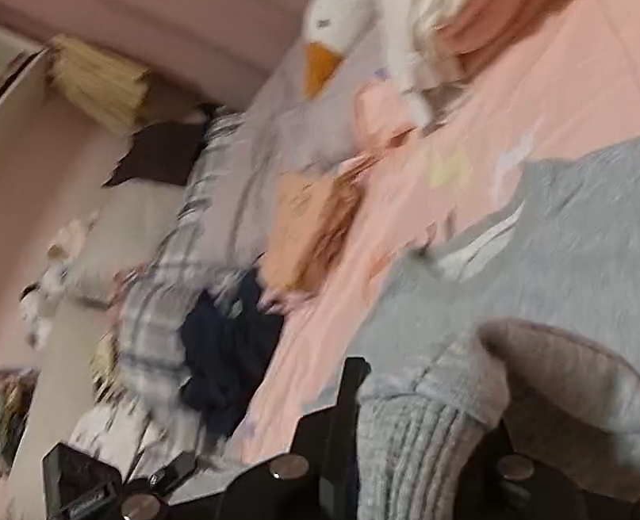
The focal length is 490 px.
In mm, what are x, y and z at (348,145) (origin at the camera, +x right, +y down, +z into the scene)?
(40, -168, 702)

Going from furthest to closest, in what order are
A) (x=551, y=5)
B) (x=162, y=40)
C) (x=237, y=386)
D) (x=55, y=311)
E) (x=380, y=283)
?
(x=162, y=40) > (x=55, y=311) > (x=237, y=386) > (x=380, y=283) > (x=551, y=5)

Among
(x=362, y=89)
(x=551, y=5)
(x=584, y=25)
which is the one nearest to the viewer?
(x=584, y=25)

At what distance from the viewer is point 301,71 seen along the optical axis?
1258 millimetres

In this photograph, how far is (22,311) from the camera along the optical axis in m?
1.37

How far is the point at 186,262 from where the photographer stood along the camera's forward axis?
119.5cm

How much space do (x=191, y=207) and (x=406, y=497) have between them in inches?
51.01

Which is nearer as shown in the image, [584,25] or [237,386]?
[584,25]

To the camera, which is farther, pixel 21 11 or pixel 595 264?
pixel 21 11

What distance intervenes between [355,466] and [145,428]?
37.37 inches

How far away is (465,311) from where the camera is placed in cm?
34.0

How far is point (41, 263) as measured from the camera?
1469 millimetres

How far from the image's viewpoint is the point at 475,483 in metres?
0.08

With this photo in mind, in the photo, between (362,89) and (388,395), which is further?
(362,89)

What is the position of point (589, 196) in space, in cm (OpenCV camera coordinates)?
(16.2, -3.9, 26.2)

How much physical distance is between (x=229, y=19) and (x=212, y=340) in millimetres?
1143

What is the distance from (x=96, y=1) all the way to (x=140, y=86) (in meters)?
0.38

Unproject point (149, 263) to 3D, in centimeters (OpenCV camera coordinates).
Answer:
(-47.4, 1.1, 129.4)

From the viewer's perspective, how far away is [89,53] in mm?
1440

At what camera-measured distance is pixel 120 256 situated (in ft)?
4.42

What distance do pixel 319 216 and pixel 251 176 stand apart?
0.49 metres

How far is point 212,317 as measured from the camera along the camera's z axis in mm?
790

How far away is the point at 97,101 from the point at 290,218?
4.420 feet
